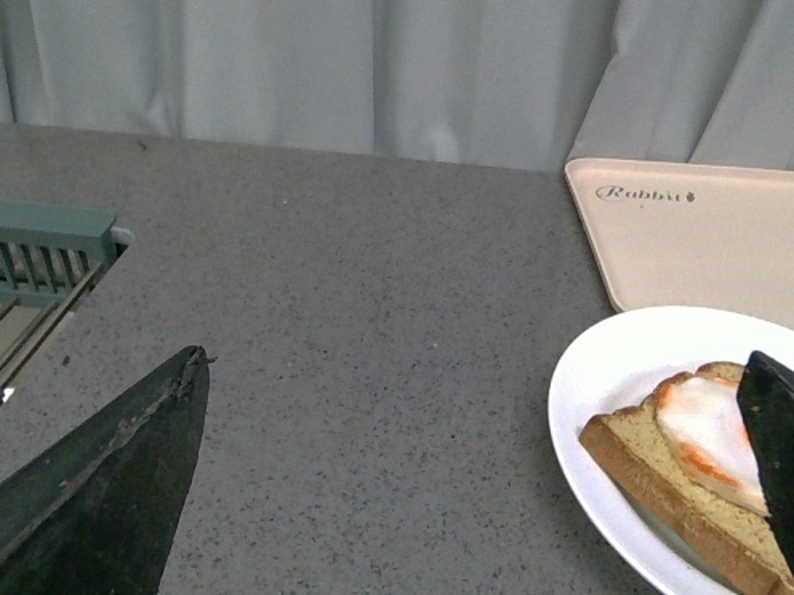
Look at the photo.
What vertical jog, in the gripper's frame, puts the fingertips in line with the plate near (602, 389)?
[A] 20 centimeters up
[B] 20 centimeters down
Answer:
B
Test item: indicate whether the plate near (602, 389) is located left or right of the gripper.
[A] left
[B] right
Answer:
B
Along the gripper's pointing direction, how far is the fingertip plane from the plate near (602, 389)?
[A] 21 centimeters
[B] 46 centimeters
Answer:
A
